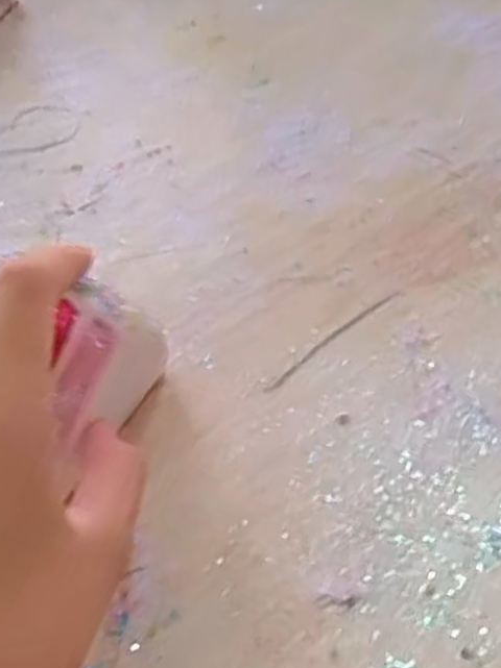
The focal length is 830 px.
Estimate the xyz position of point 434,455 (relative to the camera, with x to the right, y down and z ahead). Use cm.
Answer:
(6.5, 4.3, 29.6)

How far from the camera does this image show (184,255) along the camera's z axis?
366 mm

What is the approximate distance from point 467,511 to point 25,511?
0.146 m

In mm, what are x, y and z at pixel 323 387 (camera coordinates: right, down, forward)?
(28, 20, 318)

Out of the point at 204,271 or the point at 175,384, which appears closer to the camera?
the point at 175,384

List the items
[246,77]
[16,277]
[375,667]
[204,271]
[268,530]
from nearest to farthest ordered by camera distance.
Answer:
[16,277] → [375,667] → [268,530] → [204,271] → [246,77]

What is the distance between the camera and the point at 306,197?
1.264 ft

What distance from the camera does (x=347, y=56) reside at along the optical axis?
45.2 centimetres

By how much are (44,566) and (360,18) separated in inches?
14.89

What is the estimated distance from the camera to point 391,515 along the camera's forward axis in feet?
0.925

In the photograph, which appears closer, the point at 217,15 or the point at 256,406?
the point at 256,406

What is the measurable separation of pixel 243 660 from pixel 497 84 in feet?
1.013

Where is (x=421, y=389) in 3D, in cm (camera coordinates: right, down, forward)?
(6.4, 2.0, 31.3)

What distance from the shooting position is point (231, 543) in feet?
0.917

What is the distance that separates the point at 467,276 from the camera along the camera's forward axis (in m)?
0.345

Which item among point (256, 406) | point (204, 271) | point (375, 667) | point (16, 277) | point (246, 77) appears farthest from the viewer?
point (246, 77)

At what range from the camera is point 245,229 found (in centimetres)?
37.1

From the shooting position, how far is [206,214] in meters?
0.380

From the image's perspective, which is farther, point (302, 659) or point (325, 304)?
point (325, 304)

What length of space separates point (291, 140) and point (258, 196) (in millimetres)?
44

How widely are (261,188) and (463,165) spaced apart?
97 millimetres

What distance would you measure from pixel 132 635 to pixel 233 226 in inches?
7.12

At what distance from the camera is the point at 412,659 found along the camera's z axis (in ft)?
0.829
